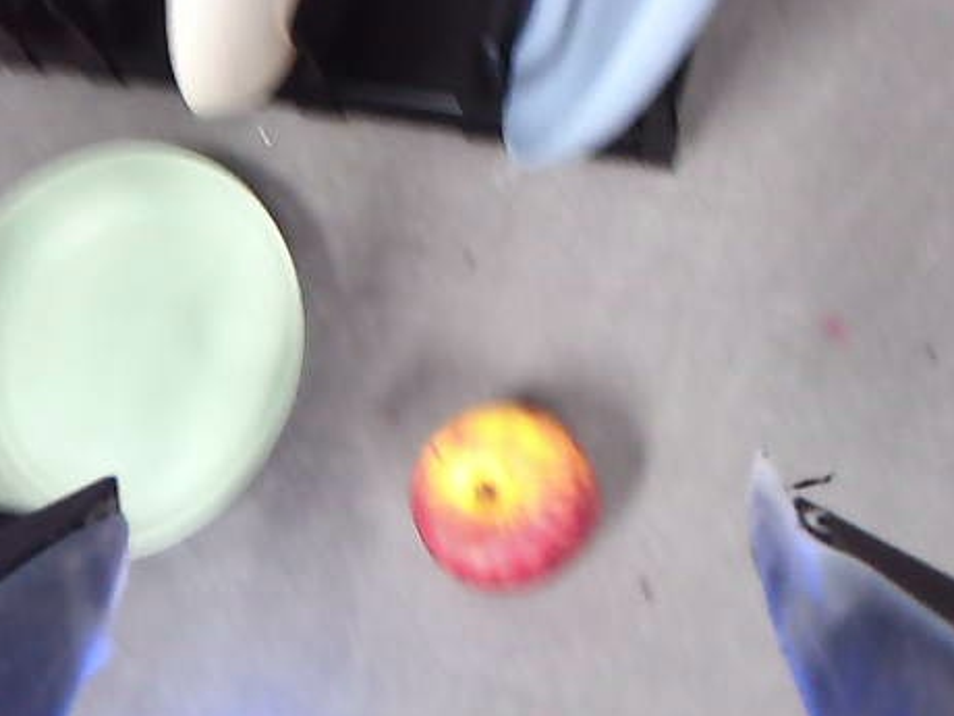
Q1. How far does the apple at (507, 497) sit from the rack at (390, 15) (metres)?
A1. Roughly 0.251 m

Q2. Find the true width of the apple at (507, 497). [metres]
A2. Roughly 0.068 m

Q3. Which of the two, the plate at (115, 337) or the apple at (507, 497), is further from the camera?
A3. The plate

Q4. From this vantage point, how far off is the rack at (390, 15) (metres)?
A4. Roughly 0.462 m

